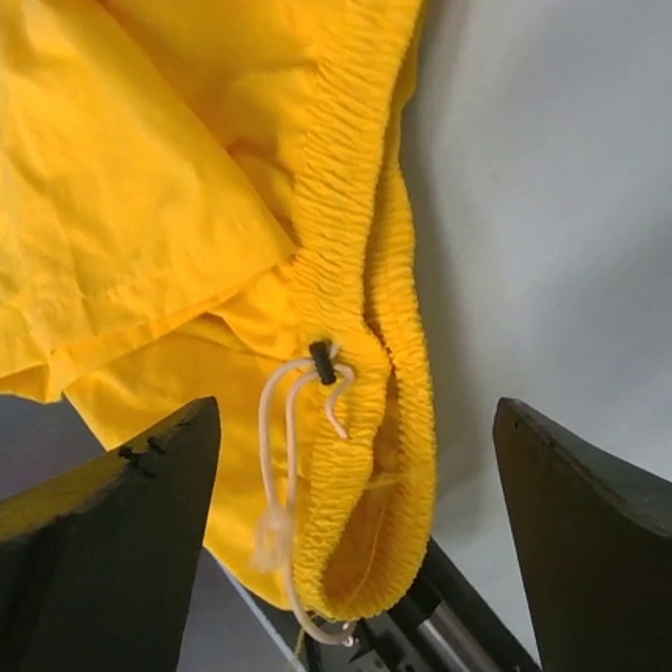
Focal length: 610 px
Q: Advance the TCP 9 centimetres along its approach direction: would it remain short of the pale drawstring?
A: no
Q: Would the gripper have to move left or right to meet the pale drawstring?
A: left
